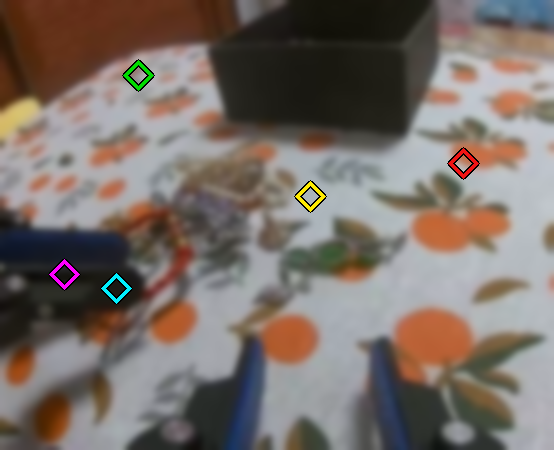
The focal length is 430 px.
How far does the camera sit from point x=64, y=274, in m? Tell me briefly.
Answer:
Close to 0.130 meters.
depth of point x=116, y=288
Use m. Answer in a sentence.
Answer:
The camera is 0.143 meters from point x=116, y=288.
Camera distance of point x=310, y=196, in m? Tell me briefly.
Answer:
0.212 meters, roughly.
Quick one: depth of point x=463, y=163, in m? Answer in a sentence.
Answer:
It's 0.210 meters away.
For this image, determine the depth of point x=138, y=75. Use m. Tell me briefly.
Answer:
Depth: 0.440 meters.
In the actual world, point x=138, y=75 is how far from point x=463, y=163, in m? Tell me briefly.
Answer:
Roughly 0.369 meters.
